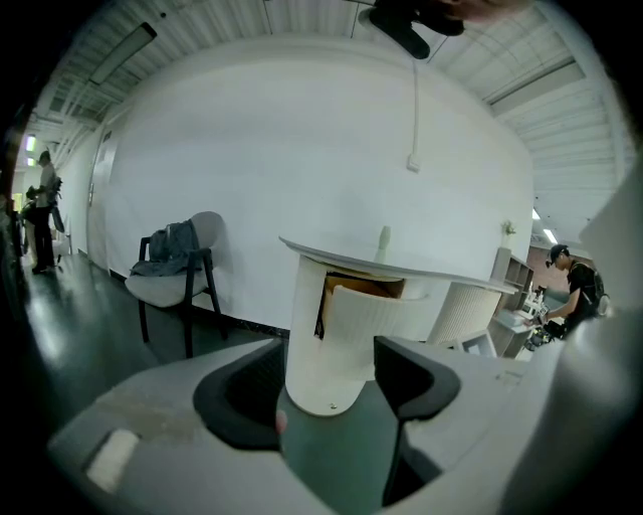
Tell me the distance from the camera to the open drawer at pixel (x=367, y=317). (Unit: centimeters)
26.1
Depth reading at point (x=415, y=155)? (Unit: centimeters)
74.3
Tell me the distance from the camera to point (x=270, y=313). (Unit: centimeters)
95.6
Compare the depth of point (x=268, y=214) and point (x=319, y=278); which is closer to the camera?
point (x=319, y=278)
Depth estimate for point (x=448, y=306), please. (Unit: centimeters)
65.3
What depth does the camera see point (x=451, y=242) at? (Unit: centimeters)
89.1
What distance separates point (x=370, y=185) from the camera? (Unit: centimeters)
80.2
